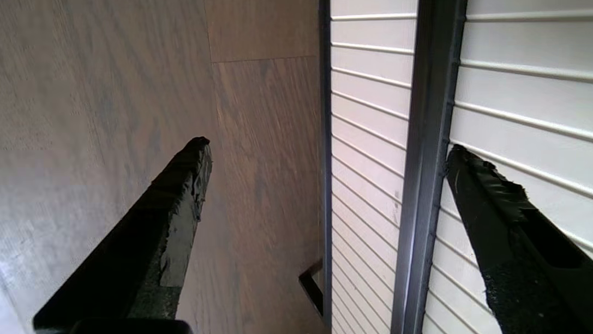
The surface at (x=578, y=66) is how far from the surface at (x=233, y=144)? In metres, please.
roughly 0.362m

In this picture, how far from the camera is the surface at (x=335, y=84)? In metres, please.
roughly 0.320m

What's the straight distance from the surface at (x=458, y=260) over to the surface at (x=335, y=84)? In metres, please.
roughly 0.185m

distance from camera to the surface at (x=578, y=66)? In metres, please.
roughly 0.130m

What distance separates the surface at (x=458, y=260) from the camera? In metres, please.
roughly 0.204m

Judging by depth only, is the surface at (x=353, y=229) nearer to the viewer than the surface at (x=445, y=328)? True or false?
false

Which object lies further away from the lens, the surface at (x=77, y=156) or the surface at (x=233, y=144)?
the surface at (x=233, y=144)

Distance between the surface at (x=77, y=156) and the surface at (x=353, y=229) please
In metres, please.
roughly 0.304m

